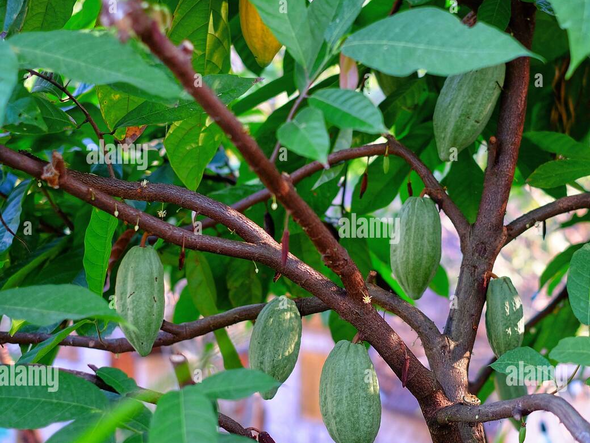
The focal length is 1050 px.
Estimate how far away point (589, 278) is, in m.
1.264
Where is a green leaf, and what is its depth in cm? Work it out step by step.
Location: (430, 44)
Endpoints: (344, 43), (540, 58)
Span in the image = √((540 − 344)² + (58 − 43)²) = 197 px
Actual span ≈ 19.6 cm
Distance from the camera = focal length × actual span ÷ span in the image = 1050 × 19.6 ÷ 197 = 104.5 cm
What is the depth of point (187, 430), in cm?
97.5
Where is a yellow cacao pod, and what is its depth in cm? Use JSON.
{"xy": [256, 32], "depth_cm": 158.1}
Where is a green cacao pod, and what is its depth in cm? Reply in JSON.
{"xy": [350, 398], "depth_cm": 131.5}
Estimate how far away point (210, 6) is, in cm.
144.8
